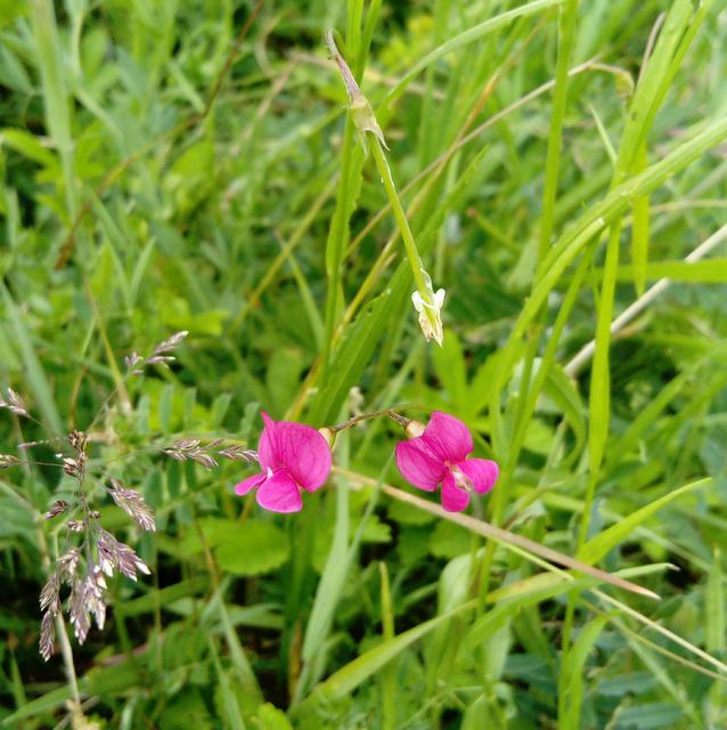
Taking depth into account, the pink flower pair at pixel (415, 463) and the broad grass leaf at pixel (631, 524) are 3.6 cm apart.
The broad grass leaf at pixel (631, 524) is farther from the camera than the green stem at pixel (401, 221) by 2.7 cm.
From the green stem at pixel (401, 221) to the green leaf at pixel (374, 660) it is 8.3 cm.
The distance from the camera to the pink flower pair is 18.9 cm.
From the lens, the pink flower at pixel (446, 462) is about 18.9 cm away.
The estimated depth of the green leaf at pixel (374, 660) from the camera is 21.1 cm.
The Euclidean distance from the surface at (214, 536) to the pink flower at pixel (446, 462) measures 6.3 cm.
